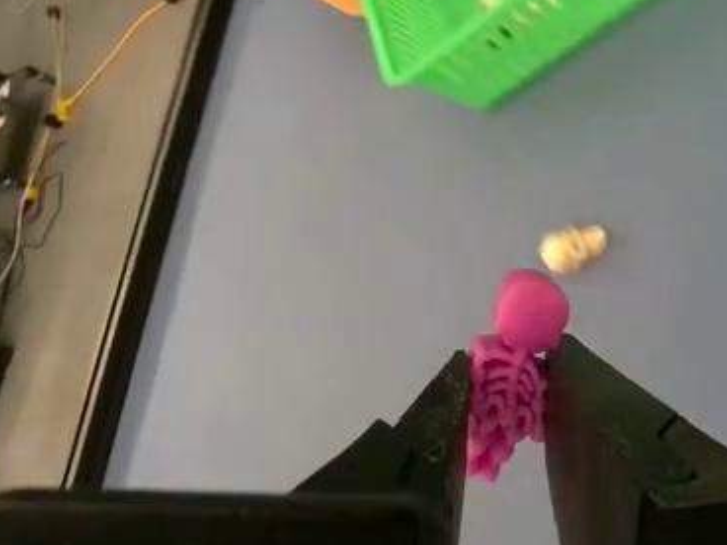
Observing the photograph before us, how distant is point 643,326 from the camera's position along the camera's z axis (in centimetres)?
21.7

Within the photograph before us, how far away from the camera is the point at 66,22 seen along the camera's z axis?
11.123ft

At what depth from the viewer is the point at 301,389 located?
0.321m

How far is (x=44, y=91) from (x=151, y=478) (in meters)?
3.425

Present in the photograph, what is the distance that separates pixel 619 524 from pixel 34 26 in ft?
13.862

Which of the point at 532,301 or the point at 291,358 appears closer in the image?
the point at 532,301

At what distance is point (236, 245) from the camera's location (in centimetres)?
38.8

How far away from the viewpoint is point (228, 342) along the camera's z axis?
1.210ft

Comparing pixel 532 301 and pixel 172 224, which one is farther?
pixel 172 224

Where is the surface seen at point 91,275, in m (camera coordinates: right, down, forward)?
(-0.997, 0.010, 2.476)

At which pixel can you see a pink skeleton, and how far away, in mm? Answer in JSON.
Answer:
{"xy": [512, 370], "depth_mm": 97}

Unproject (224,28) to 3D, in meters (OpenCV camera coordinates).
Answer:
(-0.097, -0.173, 0.463)

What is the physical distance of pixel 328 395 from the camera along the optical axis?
1.010 feet

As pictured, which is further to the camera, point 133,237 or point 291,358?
point 133,237

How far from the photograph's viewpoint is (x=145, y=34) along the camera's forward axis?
2.724 m

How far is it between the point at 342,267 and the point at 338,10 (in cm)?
16.5

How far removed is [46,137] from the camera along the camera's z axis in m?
3.156

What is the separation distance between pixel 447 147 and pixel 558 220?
73mm
